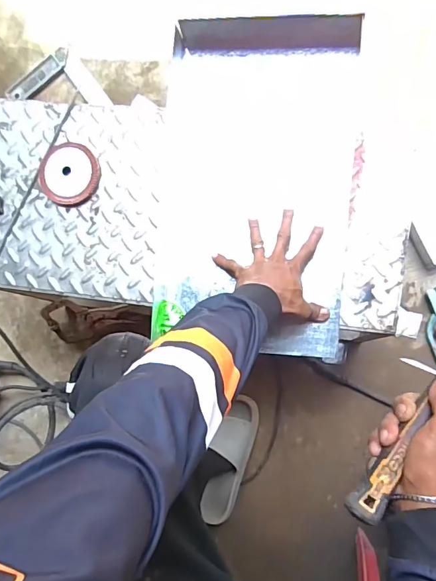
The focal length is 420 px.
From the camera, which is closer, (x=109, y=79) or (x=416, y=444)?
(x=416, y=444)

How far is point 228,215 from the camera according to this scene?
64.5 cm

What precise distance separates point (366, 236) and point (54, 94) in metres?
0.857

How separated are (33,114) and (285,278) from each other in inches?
19.62

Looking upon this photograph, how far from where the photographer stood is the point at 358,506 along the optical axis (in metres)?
0.341

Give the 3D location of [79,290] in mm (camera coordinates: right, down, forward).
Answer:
(-214, 7, 672)

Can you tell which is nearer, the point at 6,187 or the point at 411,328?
the point at 6,187

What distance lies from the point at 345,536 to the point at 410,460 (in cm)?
57.4

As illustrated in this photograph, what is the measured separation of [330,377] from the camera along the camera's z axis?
85.1 centimetres

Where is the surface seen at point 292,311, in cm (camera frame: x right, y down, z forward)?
(9.4, 3.0, 51.3)

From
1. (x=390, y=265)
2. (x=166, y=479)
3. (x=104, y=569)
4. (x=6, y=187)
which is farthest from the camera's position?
(x=6, y=187)

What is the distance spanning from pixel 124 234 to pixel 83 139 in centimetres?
16.2

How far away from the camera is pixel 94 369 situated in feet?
1.296

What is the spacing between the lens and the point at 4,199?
712 mm

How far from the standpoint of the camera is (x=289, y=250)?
2.048 ft

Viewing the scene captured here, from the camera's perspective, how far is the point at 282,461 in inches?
33.30

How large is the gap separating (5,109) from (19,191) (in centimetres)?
13.4

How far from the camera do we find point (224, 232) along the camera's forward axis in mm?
642

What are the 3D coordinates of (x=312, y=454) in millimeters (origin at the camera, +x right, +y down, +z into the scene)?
(203, 354, 833)

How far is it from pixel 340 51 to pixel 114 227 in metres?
0.414

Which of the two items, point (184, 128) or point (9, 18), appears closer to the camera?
point (184, 128)

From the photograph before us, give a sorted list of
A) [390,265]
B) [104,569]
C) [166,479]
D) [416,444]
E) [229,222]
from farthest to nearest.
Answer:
[229,222] → [390,265] → [416,444] → [166,479] → [104,569]

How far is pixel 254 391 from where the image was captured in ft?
2.826
